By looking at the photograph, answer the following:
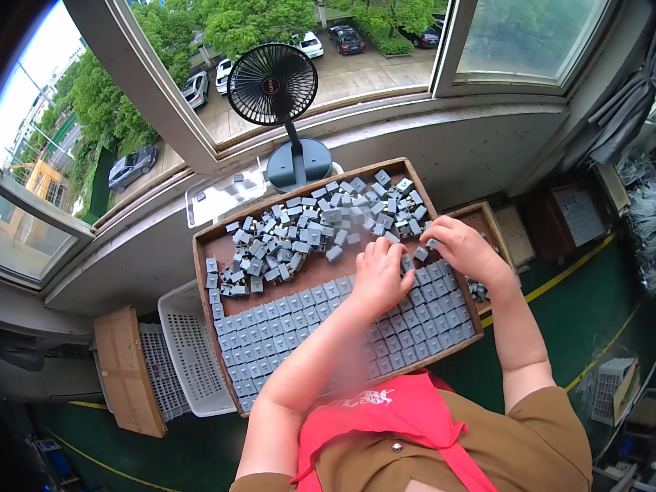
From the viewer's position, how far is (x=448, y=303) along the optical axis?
16.19 inches

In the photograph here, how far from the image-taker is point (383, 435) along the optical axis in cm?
22.0

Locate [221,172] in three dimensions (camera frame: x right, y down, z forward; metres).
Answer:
(-0.300, -0.204, 0.642)

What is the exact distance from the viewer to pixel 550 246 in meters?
1.21

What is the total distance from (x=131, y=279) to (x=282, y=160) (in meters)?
0.95

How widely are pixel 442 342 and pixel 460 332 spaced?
0.134 feet

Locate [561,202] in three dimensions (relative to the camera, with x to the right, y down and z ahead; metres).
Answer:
(1.480, -0.292, 1.076)

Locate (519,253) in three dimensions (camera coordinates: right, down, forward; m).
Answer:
(1.262, 0.043, 1.324)

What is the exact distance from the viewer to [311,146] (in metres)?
0.61

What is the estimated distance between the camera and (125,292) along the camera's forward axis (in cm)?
88.4

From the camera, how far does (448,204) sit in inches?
49.39

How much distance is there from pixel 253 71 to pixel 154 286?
1205 mm

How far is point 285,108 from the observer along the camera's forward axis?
496 mm

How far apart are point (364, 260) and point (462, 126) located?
2.018 feet

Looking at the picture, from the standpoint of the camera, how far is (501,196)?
1521 mm

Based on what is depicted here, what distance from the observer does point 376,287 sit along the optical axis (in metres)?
0.36
